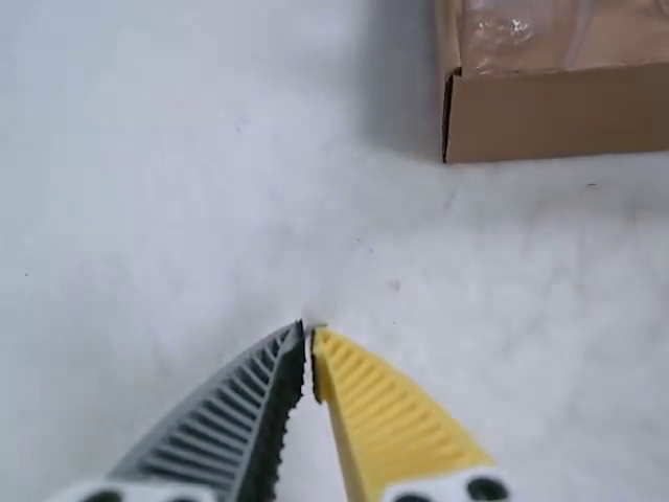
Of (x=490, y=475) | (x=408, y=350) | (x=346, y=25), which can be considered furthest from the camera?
(x=346, y=25)

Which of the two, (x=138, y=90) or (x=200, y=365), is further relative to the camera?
(x=138, y=90)

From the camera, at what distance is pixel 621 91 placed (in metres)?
0.170

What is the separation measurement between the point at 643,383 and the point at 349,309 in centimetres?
10.2

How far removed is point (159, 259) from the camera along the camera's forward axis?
209mm

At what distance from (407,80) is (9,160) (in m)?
0.216

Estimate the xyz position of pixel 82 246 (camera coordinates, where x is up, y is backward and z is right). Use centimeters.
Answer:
(0.3, -22.0, -11.8)

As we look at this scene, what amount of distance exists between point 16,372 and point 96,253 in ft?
0.191

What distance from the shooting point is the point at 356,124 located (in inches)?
8.80

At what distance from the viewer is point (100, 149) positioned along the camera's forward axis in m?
0.245

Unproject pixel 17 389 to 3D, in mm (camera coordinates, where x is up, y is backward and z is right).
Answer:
(-56, -192, -130)

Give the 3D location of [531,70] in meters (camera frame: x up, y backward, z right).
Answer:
(0.063, -0.165, 0.068)

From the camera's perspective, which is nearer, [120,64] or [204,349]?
[204,349]

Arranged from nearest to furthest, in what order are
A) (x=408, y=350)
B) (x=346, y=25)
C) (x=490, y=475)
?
(x=490, y=475) → (x=408, y=350) → (x=346, y=25)

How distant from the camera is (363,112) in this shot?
225 millimetres

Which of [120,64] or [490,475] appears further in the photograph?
[120,64]

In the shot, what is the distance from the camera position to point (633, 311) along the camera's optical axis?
167mm

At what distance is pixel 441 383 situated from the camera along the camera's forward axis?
6.48 inches

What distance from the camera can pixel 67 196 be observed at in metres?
0.235

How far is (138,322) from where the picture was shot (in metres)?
0.197

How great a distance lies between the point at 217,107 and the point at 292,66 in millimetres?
44

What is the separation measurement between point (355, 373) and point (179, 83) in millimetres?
208

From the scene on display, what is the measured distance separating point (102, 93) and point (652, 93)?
0.263 meters
